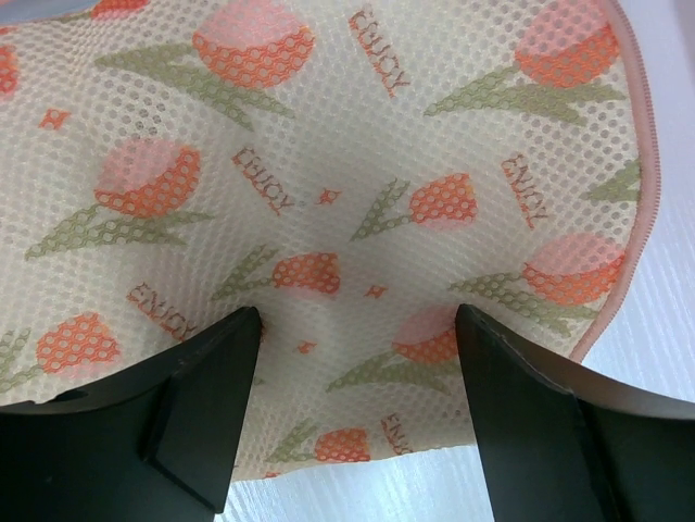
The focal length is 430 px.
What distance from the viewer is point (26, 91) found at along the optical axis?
0.118 meters

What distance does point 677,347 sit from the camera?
0.168 metres

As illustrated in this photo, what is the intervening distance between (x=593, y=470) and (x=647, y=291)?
134mm

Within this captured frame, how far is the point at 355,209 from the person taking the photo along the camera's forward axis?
5.18 inches

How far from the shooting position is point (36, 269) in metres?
0.124

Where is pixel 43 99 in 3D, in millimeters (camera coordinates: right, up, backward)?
(-87, 46, -118)

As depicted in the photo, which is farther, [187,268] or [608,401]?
[187,268]

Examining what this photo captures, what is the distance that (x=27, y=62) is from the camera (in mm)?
119

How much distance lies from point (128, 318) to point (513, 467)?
0.377ft

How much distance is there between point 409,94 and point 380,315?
0.228 ft

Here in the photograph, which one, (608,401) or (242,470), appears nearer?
(608,401)

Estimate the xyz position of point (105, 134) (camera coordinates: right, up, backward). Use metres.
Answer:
(-0.071, 0.036, -0.120)

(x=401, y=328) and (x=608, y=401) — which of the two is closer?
(x=608, y=401)

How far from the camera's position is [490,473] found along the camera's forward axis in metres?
0.112

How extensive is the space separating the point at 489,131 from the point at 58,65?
126mm

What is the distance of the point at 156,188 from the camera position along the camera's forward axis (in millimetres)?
124

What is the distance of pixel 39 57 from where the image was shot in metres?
0.119

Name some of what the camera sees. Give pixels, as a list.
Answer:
- mesh (348,196)
